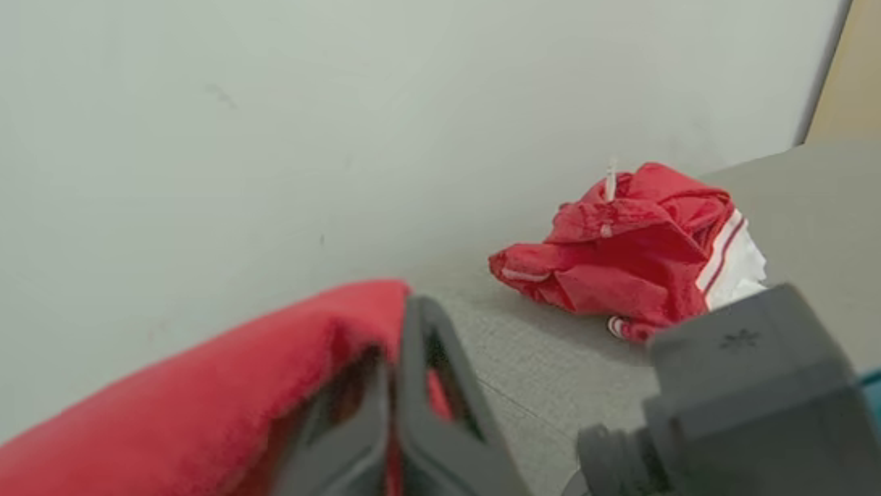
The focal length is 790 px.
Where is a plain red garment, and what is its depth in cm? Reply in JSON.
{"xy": [633, 243], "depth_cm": 53.4}
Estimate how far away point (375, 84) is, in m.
0.852
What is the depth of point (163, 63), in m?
0.682
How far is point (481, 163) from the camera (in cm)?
101.6
